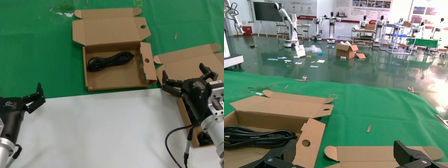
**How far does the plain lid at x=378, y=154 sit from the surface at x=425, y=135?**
19.6 centimetres

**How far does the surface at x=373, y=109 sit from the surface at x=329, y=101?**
18.0 centimetres

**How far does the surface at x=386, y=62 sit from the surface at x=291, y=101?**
354.1 centimetres

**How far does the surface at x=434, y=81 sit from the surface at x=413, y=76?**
38.8 centimetres

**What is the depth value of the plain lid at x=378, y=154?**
36.3 centimetres

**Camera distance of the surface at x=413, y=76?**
294.0 centimetres

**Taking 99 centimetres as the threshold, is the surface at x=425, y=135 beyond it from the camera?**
no

